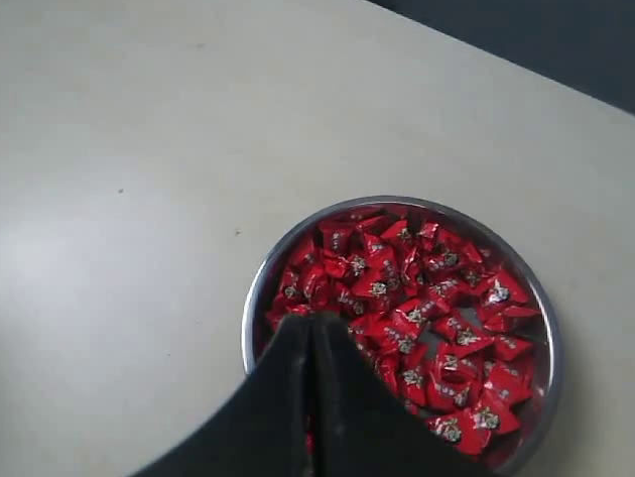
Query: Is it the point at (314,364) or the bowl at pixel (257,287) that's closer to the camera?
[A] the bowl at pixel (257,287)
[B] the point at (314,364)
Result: B
